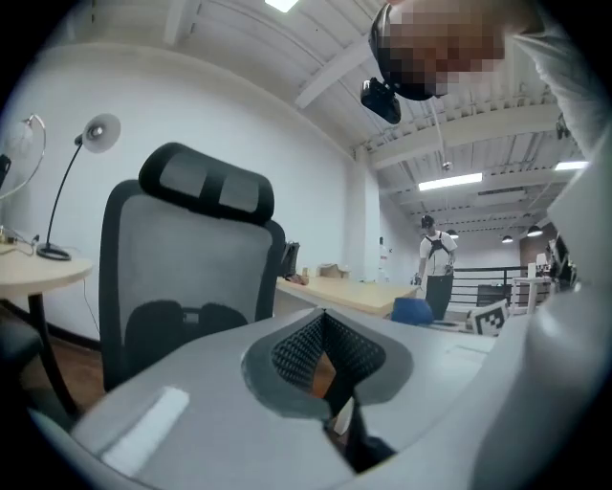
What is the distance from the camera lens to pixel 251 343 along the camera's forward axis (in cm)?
6.2

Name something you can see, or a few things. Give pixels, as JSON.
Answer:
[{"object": "person", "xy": [438, 267]}, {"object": "chair", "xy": [186, 258]}]

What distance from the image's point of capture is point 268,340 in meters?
0.065

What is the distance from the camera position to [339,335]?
8.4cm

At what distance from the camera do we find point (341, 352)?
0.081 metres

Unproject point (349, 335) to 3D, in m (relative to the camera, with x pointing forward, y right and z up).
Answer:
(0.076, 0.025, -0.056)

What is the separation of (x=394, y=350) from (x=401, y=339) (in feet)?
0.035

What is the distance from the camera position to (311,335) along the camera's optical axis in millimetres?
86

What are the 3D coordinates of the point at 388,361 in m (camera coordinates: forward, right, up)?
(0.045, 0.034, -0.050)

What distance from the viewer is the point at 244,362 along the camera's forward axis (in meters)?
0.048

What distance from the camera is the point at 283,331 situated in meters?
0.074

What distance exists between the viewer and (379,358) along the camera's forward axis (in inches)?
2.13
